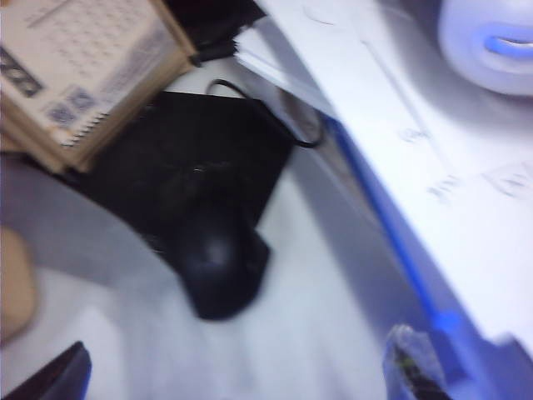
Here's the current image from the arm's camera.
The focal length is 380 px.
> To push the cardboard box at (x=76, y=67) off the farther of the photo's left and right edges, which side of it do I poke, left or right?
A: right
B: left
B
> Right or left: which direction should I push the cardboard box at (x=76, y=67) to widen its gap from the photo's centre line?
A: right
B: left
B
